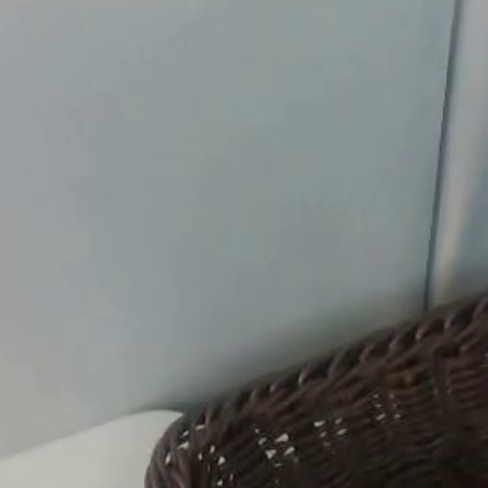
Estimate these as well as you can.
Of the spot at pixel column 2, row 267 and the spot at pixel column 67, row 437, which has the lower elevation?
the spot at pixel column 67, row 437
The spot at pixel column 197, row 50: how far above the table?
18.9 centimetres
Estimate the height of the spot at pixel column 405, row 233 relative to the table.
6.6 centimetres
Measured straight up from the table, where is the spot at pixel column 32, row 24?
21.3 centimetres
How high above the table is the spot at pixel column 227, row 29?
19.3 centimetres
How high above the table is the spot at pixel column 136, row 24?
20.3 centimetres
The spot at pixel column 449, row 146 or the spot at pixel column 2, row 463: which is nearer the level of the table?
the spot at pixel column 2, row 463
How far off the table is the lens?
41.9 centimetres
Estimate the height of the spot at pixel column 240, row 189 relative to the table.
12.7 centimetres
